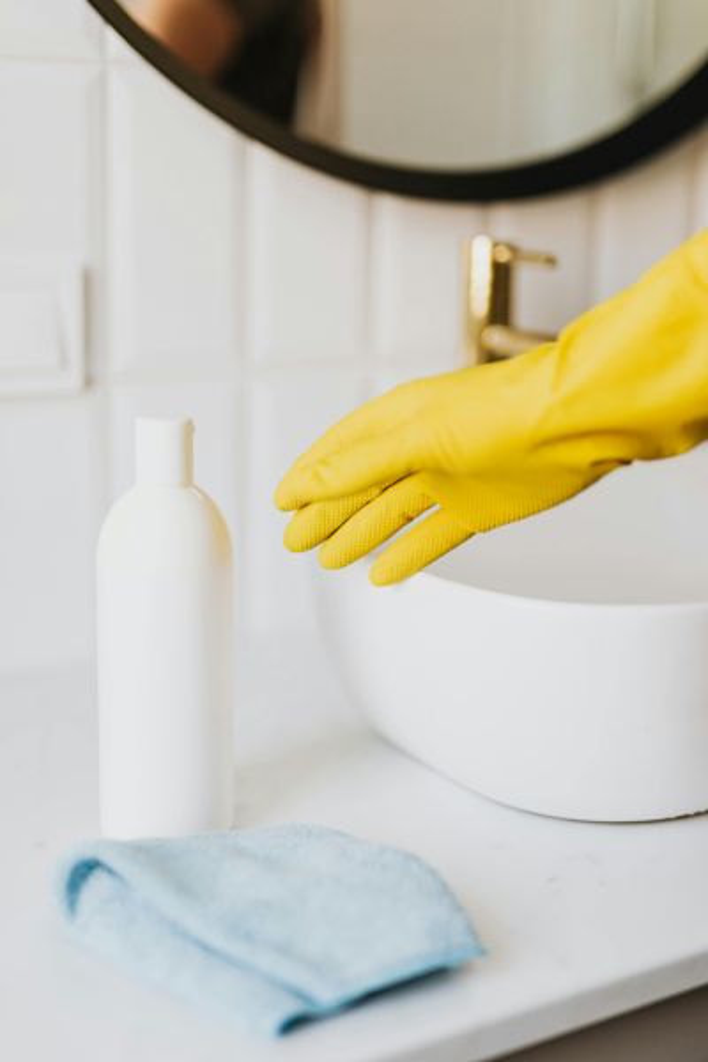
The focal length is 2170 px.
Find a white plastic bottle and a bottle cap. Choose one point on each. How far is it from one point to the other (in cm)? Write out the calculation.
White plastic bottle: pixel (165, 646), depth ≈ 105.5 cm
Bottle cap: pixel (163, 450), depth ≈ 104.6 cm
Difference in the image plane ≈ 9.5 cm
Depth difference = 105.5 - 104.6 = 0.9 cm
Total distance = sqrt(difference in the image plane^2 + depth difference^2) = sqrt(9.5^2 + 0.9^2) = 9.5 cm
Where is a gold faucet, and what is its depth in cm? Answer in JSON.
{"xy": [496, 300], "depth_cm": 143.5}
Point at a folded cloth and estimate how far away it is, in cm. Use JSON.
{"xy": [266, 917], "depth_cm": 96.6}
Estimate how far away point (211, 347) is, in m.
1.396
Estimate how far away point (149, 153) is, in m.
1.340
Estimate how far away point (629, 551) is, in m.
1.330
